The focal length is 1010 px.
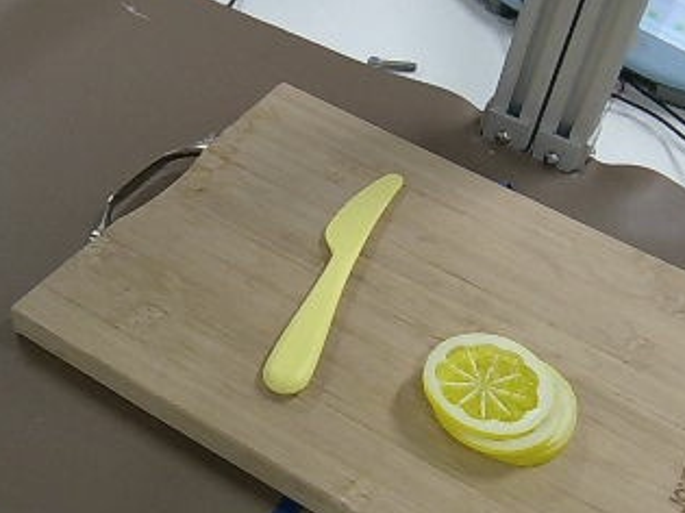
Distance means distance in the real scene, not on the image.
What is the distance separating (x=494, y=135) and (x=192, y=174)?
0.635 ft

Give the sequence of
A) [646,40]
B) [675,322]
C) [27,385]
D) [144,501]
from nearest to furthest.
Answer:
[144,501], [27,385], [675,322], [646,40]

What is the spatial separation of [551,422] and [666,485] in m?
0.060

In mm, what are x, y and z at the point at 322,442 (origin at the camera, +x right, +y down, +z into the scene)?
(-9, 81, 437)

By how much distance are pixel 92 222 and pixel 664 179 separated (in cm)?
34.2

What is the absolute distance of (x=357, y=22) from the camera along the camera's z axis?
3.006ft

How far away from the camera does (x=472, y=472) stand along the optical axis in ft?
1.433

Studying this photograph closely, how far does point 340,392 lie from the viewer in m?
0.457

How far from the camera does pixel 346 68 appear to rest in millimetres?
666

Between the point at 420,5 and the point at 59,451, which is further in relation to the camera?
the point at 420,5

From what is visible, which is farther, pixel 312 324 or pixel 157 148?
pixel 157 148

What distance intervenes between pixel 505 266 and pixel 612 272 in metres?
0.060

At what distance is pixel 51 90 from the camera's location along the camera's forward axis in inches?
24.01

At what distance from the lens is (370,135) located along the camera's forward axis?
595 mm

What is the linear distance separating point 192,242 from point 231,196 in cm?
4.1

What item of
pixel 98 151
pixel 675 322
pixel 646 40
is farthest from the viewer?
pixel 646 40

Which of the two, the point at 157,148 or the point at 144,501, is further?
the point at 157,148

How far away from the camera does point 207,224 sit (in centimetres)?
52.3

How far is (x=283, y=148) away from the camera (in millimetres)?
575

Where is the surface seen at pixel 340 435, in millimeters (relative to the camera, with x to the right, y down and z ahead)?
(-1, 79, 440)

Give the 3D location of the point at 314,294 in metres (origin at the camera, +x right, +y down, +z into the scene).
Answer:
(-0.014, 0.019, 0.492)

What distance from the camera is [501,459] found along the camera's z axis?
1.431ft

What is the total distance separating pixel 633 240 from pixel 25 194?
34.1 centimetres
